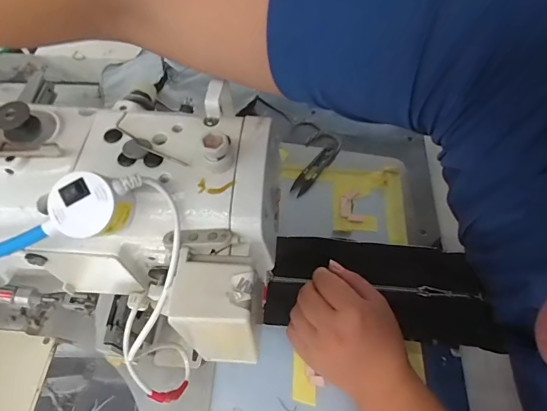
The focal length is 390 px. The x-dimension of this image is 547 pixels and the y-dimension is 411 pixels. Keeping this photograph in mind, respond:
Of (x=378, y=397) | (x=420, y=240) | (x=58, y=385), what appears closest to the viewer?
(x=378, y=397)

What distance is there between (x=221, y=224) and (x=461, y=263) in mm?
360

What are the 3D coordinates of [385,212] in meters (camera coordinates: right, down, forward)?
(0.152, 0.010, 0.522)

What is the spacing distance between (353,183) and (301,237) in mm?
120

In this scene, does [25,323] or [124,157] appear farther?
[25,323]

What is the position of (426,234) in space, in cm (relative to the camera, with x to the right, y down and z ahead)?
(20.1, 3.8, 50.9)

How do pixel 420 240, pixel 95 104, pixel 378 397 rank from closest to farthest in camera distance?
pixel 378 397
pixel 420 240
pixel 95 104

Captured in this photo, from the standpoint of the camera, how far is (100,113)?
269mm

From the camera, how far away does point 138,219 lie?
0.797ft

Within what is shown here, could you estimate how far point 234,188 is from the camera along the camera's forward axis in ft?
0.787

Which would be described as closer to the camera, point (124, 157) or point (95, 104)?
point (124, 157)

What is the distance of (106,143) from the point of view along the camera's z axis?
0.254 metres

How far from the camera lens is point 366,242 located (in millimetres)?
494

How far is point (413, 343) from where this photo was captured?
1.420ft

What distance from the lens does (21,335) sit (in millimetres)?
444

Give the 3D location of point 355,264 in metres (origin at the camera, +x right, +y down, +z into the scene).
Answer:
(0.102, 0.073, 0.480)

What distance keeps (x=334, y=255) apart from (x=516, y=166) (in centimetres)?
30.0

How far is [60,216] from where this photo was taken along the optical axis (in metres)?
0.207

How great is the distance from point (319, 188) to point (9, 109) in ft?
1.240

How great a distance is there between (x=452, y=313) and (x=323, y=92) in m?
0.345

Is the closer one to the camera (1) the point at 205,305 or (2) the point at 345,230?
(1) the point at 205,305

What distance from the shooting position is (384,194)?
1.768ft

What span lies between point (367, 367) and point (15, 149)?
0.316 metres
